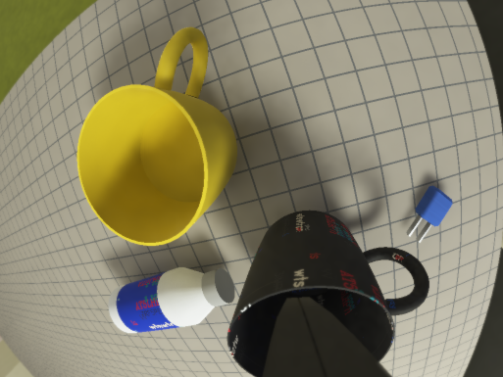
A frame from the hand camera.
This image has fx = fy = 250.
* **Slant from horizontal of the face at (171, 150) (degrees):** 0°
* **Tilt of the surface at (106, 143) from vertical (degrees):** 1°
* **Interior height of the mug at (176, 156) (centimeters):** 6.8 centimeters
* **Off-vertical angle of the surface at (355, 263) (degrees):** 1°
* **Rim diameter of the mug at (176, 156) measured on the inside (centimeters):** 8.6 centimeters
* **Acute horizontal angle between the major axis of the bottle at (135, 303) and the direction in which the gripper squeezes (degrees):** 27°
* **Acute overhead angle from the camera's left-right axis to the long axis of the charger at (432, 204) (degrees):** 63°
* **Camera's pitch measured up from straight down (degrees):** 18°
